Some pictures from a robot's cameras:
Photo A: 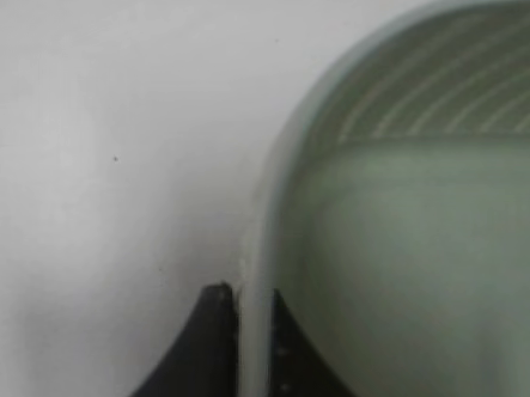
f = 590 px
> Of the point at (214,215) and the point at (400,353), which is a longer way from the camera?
point at (214,215)
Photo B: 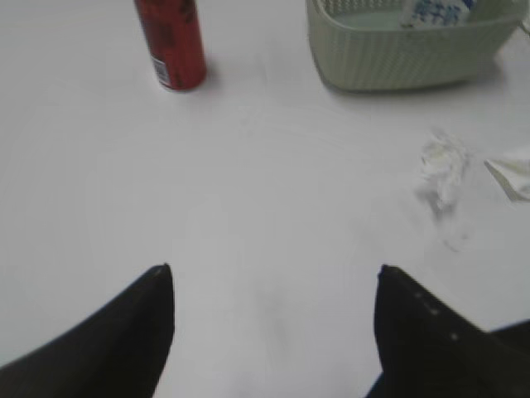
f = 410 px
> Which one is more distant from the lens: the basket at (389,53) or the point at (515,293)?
basket at (389,53)
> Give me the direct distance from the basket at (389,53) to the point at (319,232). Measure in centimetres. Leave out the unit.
19.1
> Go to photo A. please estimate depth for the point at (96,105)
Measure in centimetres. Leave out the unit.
20.8
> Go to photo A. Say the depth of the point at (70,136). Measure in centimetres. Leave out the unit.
20.7
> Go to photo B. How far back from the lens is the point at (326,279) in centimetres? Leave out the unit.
35.3
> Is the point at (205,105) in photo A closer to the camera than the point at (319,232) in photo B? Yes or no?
yes
